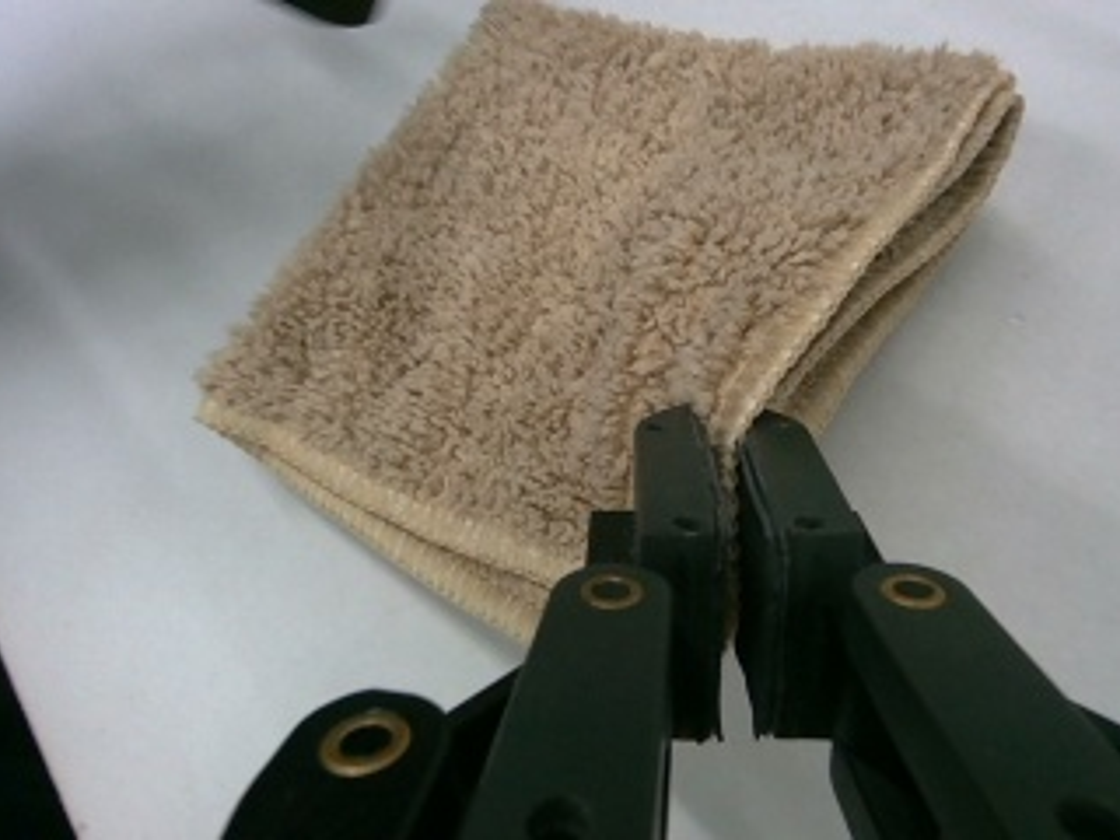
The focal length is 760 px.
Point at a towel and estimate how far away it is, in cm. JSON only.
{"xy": [649, 218], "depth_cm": 14.9}
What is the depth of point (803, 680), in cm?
7.8
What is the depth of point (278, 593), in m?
0.16
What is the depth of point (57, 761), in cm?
15.5
